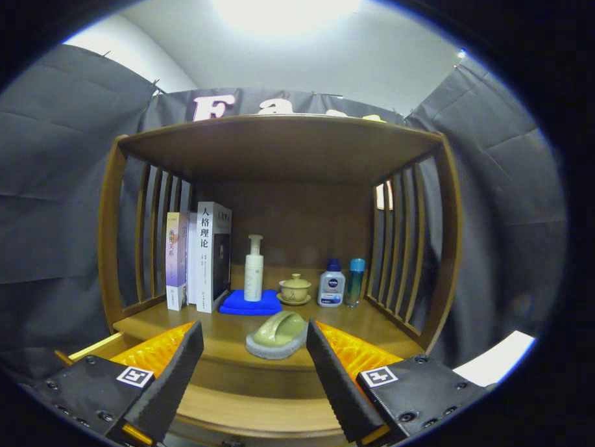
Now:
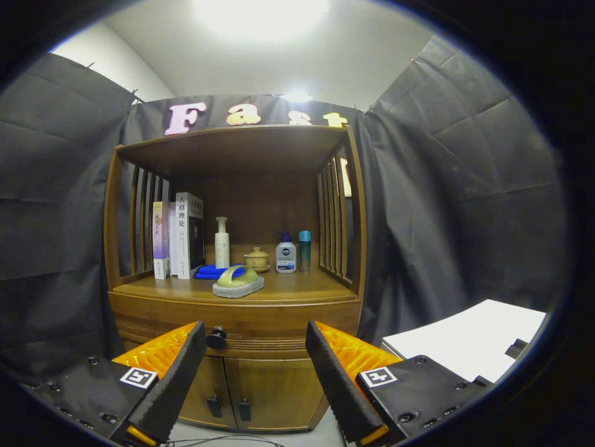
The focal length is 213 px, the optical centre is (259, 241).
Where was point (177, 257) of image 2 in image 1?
[197, 285]
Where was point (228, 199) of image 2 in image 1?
[263, 211]
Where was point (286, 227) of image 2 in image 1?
[333, 252]
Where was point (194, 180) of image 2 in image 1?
[223, 186]
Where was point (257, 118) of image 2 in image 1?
[291, 115]
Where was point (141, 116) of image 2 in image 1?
[163, 108]
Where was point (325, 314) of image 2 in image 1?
hidden
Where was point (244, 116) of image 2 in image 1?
[278, 112]
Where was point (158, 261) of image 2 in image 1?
[172, 289]
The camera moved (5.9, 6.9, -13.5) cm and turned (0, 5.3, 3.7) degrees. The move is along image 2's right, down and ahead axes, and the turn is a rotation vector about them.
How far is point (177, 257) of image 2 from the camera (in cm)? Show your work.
Match in image 1: (197, 285)
Lens distortion: too large to triangulate
Estimated depth: about 55.3 cm
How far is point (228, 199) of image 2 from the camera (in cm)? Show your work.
Match in image 1: (263, 211)
Lens distortion: too large to triangulate
Estimated depth: about 73.4 cm
